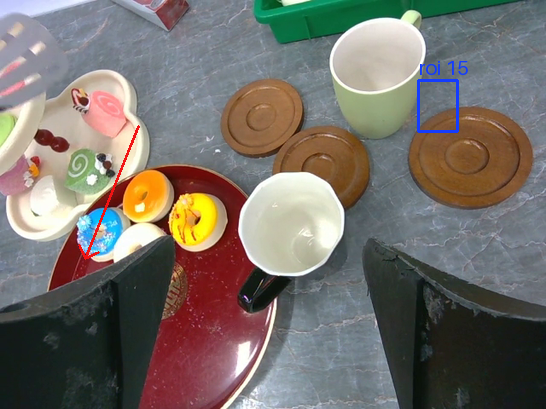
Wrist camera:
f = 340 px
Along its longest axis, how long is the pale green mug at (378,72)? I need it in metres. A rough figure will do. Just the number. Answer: 0.12
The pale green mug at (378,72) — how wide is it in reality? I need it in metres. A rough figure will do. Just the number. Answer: 0.08
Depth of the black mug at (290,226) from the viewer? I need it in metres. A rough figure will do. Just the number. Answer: 0.32
